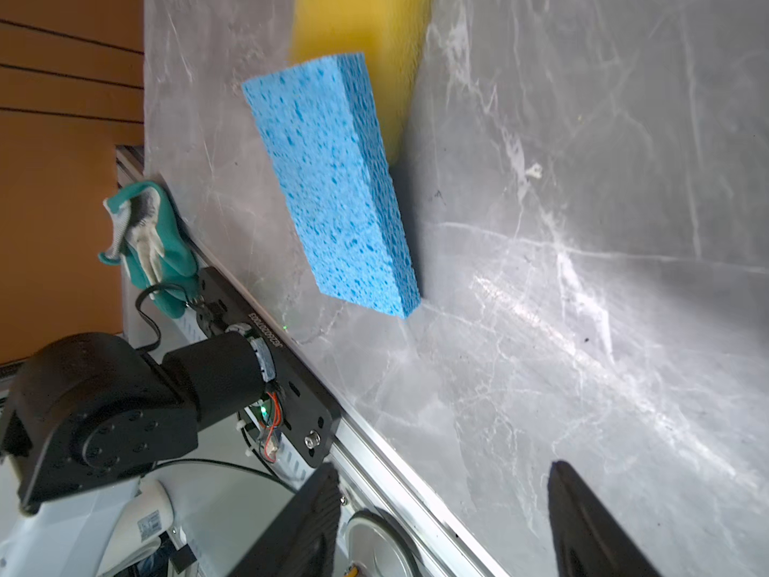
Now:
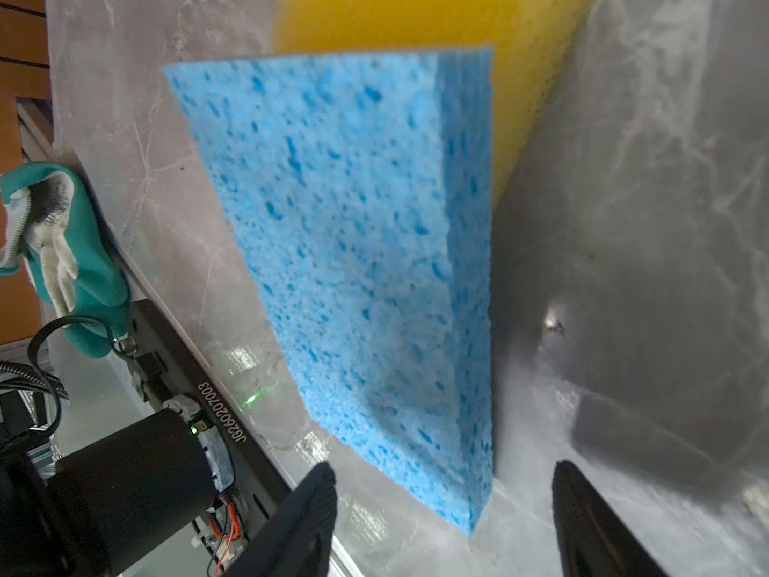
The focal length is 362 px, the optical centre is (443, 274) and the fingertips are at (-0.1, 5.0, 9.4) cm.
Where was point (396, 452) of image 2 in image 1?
[363, 279]
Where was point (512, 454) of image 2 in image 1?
[429, 279]
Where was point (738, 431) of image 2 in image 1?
[514, 219]
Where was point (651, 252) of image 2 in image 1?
[466, 140]
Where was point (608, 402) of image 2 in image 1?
[465, 226]
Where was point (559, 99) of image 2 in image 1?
[420, 77]
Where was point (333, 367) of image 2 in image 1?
[326, 232]
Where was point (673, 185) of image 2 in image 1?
[469, 106]
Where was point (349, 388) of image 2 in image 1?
[335, 242]
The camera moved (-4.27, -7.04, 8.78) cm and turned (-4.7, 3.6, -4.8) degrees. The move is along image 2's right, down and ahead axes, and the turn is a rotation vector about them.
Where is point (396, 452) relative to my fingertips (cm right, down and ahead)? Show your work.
Same point in image 1: (363, 279)
Lens distortion: small
With the camera's turn undone = (363, 279) rotated by (4.7, -3.6, 4.8) degrees = (340, 241)
Shift in y = 241 − 452 = -211 px
Pixels from centre = 241 − 274 = -33 px
Depth = (focal length × move down − pixels from centre × move ahead) ÷ shift = (362 × (-7.04) − (-33) × 8.78) ÷ (-211) = (-2548.48 − (-289.74)) ÷ (-211) = -2258.74 ÷ (-211) = 10.7 cm
Right of the camera ≈ -1.4 cm
Down from the camera ≈ 4.9 cm
Offset = (right, down, depth) − fingertips = (-1.4, 4.9, 10.7) − (-0.1, 5.0, 9.4) = (-1.3, -0.1, 1.3) cm
Between the fingers? maybe
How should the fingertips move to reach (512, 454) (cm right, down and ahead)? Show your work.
Same point in image 1: (429, 279)
Lens distortion: small
With the camera's turn undone = (429, 279) rotated by (4.7, -3.6, 4.8) degrees = (407, 247)
Shift in y = 247 − 454 = -207 px
Pixels from centre = 247 − 274 = -27 px
Depth = (focal length × move down − pixels from centre × move ahead) ÷ shift = (362 × (-7.04) − (-27) × 8.78) ÷ (-207) = (-2548.48 − (-237.06)) ÷ (-207) = -2311.42 ÷ (-207) = 11.2 cm
Right of the camera ≈ 2.1 cm
Down from the camera ≈ 5.2 cm
Offset = (right, down, depth) − fingertips = (2.1, 5.2, 11.2) − (-0.1, 5.0, 9.4) = (2.2, 0.2, 1.8) cm
Between the fingers? maybe
